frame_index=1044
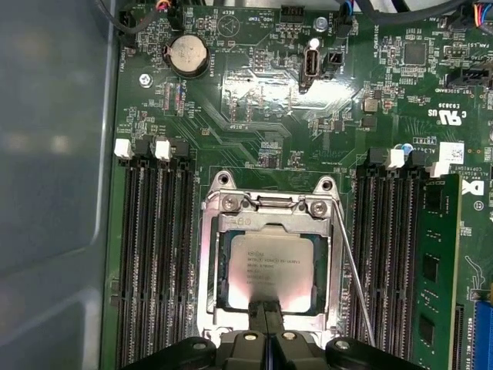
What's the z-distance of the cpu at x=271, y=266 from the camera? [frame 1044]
about 15.7 centimeters
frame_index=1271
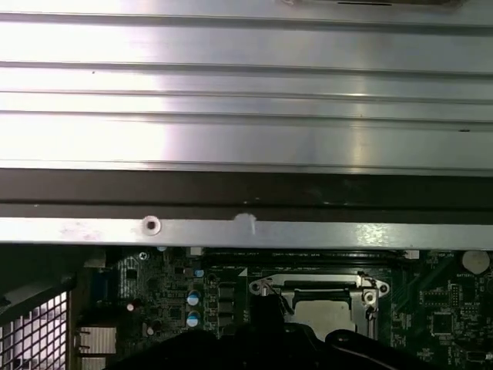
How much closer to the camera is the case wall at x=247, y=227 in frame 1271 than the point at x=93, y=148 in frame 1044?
8.0 centimeters
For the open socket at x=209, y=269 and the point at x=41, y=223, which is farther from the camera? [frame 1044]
the open socket at x=209, y=269
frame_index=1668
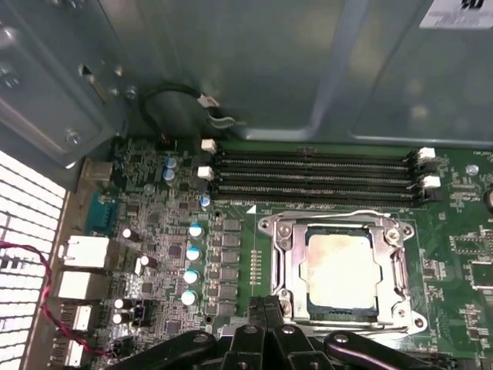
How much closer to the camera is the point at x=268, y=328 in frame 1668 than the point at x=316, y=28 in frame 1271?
12.7 centimeters
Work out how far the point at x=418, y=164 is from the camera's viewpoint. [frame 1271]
about 26.0 centimeters
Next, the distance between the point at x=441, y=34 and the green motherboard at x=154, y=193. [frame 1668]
about 18.4 centimeters
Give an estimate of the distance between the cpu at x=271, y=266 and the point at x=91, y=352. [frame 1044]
about 10.9 centimeters
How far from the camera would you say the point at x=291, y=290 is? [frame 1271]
about 21.7 centimeters
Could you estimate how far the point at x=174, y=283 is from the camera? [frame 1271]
about 22.2 centimeters
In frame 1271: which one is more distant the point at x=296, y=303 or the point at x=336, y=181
the point at x=296, y=303
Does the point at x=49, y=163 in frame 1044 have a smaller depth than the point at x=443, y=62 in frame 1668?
yes
